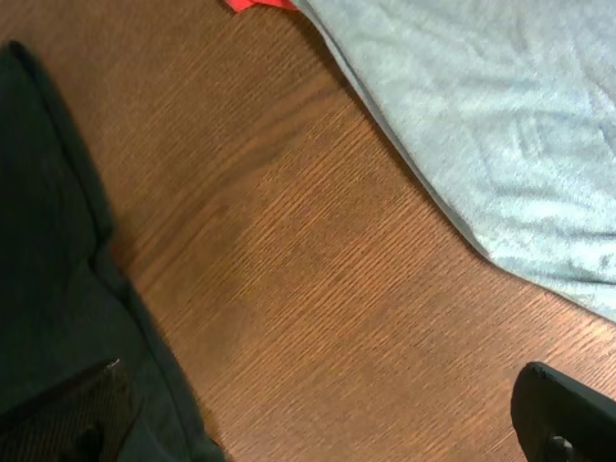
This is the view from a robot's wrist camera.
What distance lies between the black fabric @ 30,309 and the tips of the gripper? -> 0.244 meters
What distance lies between the light grey-blue garment @ 551,103 and the tips of the gripper? -> 0.188 meters
